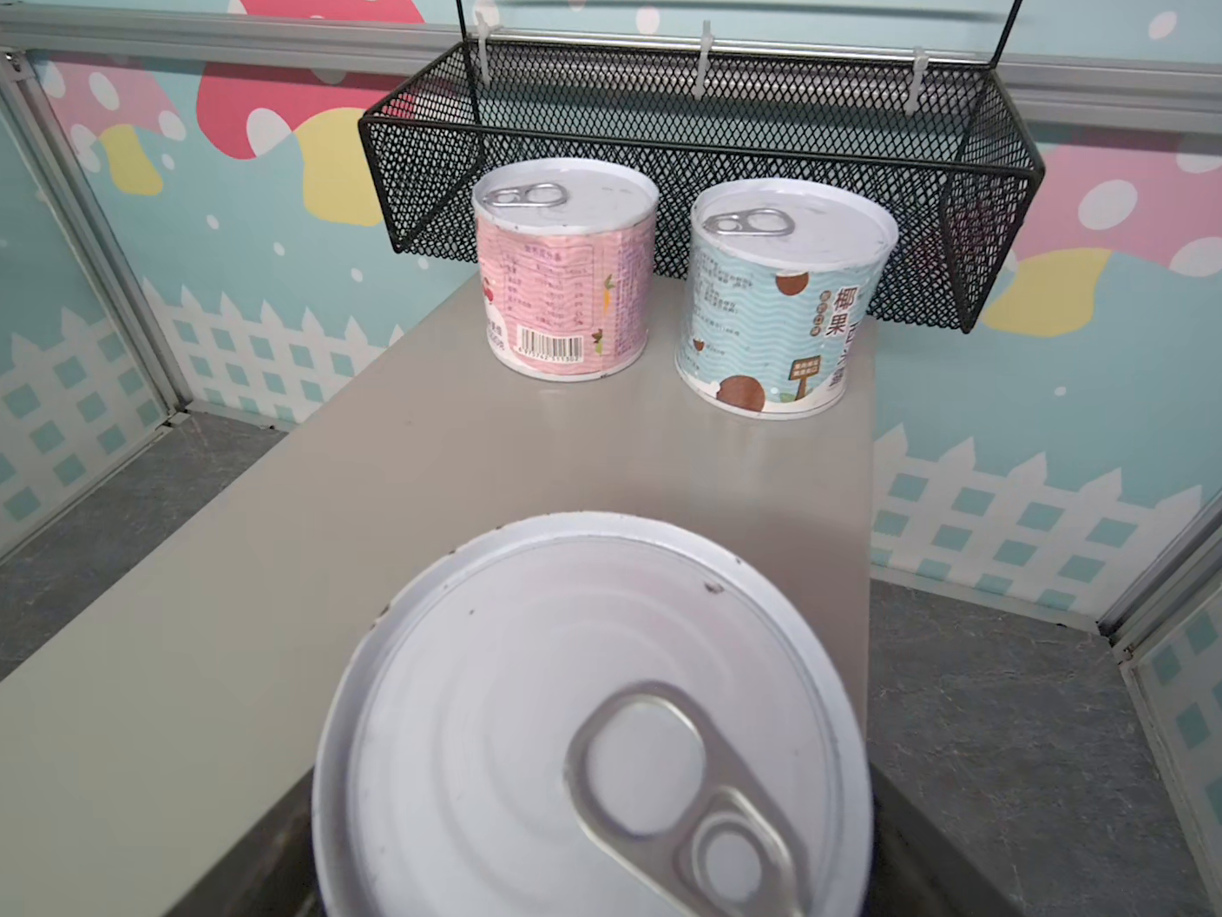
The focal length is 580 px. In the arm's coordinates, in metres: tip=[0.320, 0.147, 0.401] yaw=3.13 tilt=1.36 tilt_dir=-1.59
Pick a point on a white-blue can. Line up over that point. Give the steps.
White-blue can: at (794, 244)
Spot straight below the gripper: (586, 788)
Offset right in the picture ≈ 0.075 m
Offset up in the picture ≈ 0.164 m
Picture right, in the arm's axes = (cos(yaw), sin(yaw)) = (cos(3.13), sin(3.13)) = (-1.000, 0.012)
Picture up, in the arm's axes = (-sin(yaw), cos(yaw)) = (-0.012, -1.000)
Move = offset right × picture right + offset up × picture up = 0.075 × (-1.000, 0.012) + 0.164 × (-0.012, -1.000) = (-0.077, -0.163) m
New position = tip + move = (0.320, 0.147) + (-0.077, -0.163) = (0.243, -0.016) m
Length of the move = √((-0.077)² + (-0.163)²) = 0.180 m
Lined up to begin with (within 0.02 m)? 0.180 ≥ 0.02, so no
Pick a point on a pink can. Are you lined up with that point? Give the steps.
Pink can: at (563, 214)
Spot straight below the gripper: (586, 788)
Offset right in the picture ≈ -0.008 m
Offset up in the picture ≈ 0.187 m
Picture right, in the arm's axes = (cos(yaw), sin(yaw)) = (cos(3.13), sin(3.13)) = (-1.000, 0.012)
Picture up, in the arm's axes = (-sin(yaw), cos(yaw)) = (-0.012, -1.000)
Move = offset right × picture right + offset up × picture up = -0.008 × (-1.000, 0.012) + 0.187 × (-0.012, -1.000) = (0.006, -0.187) m
New position = tip + move = (0.320, 0.147) + (0.006, -0.187) = (0.326, -0.040) m
Length of the move = √(0.006² + (-0.187)²) = 0.187 m
Lined up (within 0.02 m)? 0.187 ≥ 0.02, so no
